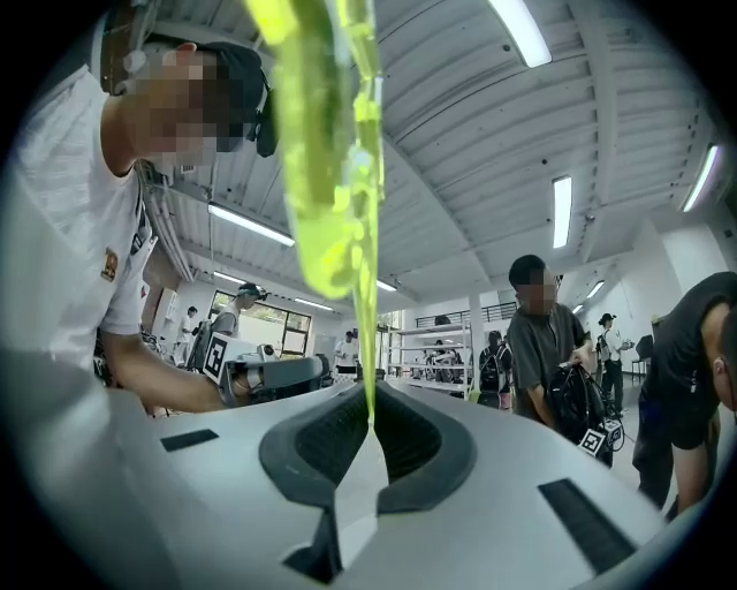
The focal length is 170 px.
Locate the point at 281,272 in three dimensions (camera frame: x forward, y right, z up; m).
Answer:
(3.945, -2.164, 0.557)

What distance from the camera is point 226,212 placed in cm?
166.2

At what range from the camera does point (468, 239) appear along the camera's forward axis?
2.473 meters

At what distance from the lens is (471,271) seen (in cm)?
334.1

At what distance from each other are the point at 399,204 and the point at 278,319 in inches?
212.10

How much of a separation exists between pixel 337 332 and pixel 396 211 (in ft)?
16.111

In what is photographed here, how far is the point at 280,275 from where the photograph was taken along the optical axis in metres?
4.115

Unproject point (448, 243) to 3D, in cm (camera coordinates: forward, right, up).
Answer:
(263.7, 127.2, 84.4)

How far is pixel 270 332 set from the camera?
17.610ft

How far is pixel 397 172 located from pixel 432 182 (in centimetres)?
40.9

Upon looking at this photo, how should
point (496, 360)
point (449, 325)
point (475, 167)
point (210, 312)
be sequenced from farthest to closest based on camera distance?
point (210, 312) → point (449, 325) → point (496, 360) → point (475, 167)

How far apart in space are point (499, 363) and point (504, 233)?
6.262 ft

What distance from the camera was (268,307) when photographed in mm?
5453

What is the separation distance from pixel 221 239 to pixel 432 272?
14.274 ft

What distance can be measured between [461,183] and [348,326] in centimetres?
533.3

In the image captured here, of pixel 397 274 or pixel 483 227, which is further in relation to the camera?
pixel 397 274

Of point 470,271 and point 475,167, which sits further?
point 470,271

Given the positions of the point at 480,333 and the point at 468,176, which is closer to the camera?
the point at 468,176

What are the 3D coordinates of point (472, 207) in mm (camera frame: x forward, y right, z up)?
(1914, 1315, 1126)

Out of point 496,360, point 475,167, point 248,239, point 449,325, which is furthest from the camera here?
point 449,325

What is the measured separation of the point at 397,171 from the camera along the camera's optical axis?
1.621 meters

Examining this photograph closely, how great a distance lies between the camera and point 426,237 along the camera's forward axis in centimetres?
259.6

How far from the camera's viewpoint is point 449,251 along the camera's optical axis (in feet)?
9.272
